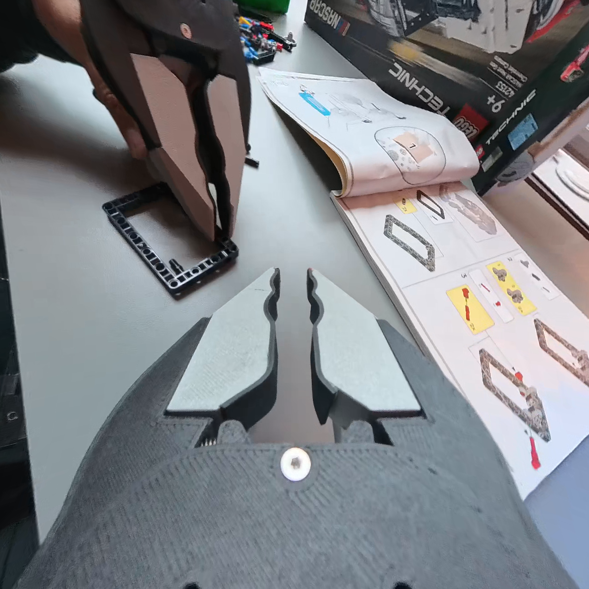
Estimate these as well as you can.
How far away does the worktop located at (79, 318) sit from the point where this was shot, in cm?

Looks like 14.9 cm.

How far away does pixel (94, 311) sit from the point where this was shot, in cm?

Looks like 15.3 cm.

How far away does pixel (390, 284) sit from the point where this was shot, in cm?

Looks like 21.0 cm.

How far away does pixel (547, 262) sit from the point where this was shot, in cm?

Looks like 28.6 cm.

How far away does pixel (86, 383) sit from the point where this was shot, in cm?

Looks like 13.5 cm.

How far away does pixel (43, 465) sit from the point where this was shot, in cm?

Looks like 11.7 cm.

